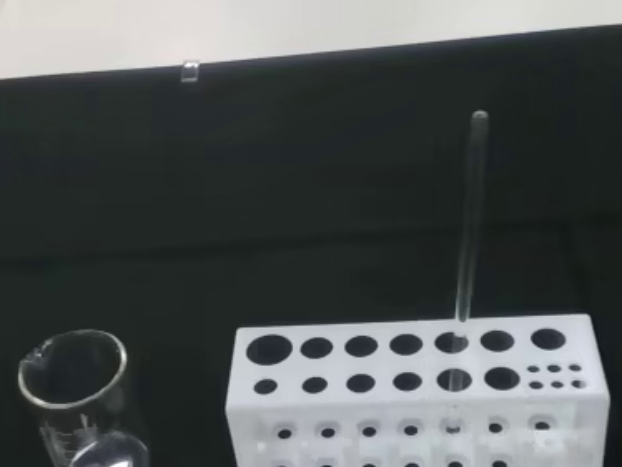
Prompt: Which is at less depth: the white test tube rack at pixel (419,426) or pixel (378,30)?
Response: white test tube rack at pixel (419,426)

Prompt: Give an estimate of the distance between the white test tube rack at pixel (419,426) and pixel (118,268). [metres] Number only.
Response: 0.36

Prompt: distance from camera to pixel (188,281)? [metres] Number only.
Response: 0.85

Prompt: Camera distance of pixel (493,0)? [metres] Number only.
Response: 2.69

Prompt: Give me the depth of pixel (385,14). [metres] Number only.
Response: 2.69

Prompt: Is the gap between the camera and pixel (85,30) smaller than 7 m?
Response: Yes

Prompt: What depth would a depth sensor at the camera report for pixel (385,10)? [metres] Number only.
Response: 2.71

